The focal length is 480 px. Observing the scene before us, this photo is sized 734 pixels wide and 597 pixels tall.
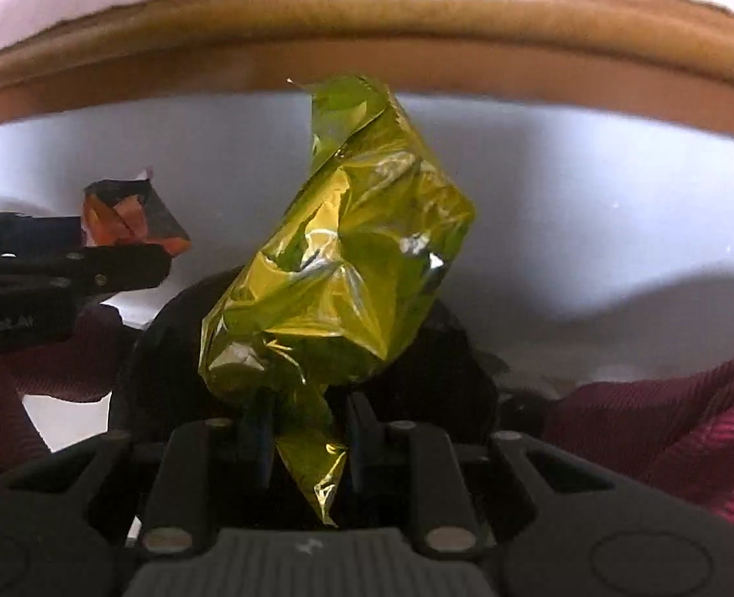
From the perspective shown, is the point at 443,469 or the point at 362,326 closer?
the point at 443,469

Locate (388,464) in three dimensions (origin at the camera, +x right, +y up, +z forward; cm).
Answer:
(0.4, -3.1, 8.6)

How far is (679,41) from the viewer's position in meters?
0.14

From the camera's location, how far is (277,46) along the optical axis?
19.0 cm

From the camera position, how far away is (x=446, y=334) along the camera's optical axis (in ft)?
1.21

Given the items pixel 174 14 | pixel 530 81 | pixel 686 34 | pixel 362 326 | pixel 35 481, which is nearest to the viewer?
pixel 35 481

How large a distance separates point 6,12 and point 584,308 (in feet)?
1.69

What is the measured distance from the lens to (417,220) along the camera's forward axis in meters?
0.10

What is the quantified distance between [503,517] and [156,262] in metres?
0.16

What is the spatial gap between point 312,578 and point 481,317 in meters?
0.45

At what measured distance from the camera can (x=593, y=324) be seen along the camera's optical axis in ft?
1.52

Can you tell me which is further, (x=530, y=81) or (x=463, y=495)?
(x=530, y=81)

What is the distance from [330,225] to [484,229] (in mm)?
272

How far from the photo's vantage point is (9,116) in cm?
24.8

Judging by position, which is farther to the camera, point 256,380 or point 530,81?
point 530,81

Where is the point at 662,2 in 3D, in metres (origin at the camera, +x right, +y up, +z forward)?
(0.112, 0.105, 0.128)

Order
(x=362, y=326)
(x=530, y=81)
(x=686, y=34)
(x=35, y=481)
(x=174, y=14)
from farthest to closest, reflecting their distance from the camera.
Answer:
(x=530, y=81) → (x=174, y=14) → (x=686, y=34) → (x=362, y=326) → (x=35, y=481)

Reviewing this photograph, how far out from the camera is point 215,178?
13.26 inches

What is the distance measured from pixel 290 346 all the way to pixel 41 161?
374 mm

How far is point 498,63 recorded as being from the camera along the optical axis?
7.15 inches

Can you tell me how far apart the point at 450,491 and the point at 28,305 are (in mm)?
121

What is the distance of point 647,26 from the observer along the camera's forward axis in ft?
0.45

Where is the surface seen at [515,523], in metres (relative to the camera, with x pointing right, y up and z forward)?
(0.025, -0.036, 0.070)
